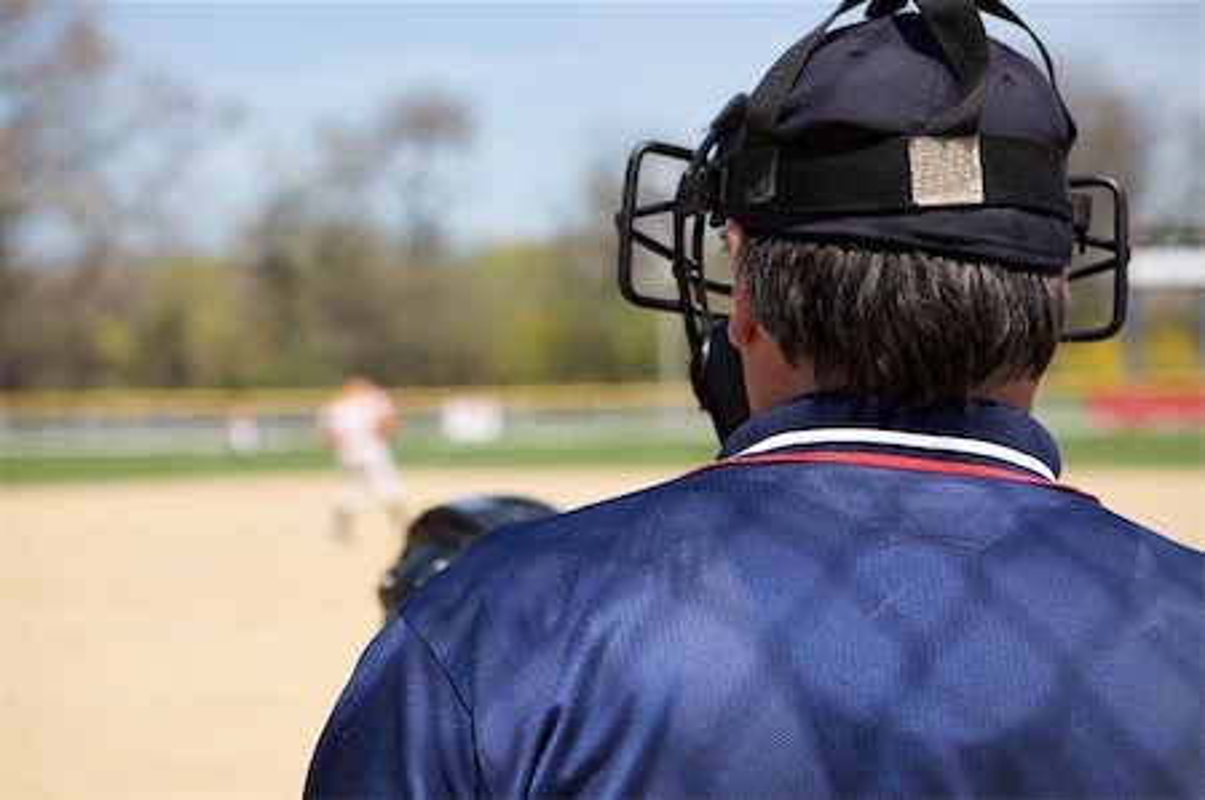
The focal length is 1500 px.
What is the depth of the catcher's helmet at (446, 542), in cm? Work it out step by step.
Edge pixels: (382, 611), (556, 508)
Actual size ≈ 38.7 cm
Apparent size = √((556 − 382)² + (611 − 508)²) = 202 px
Distance from the camera = focal length × actual size ÷ apparent size = 1500 × 38.7 ÷ 202 = 287.4 cm
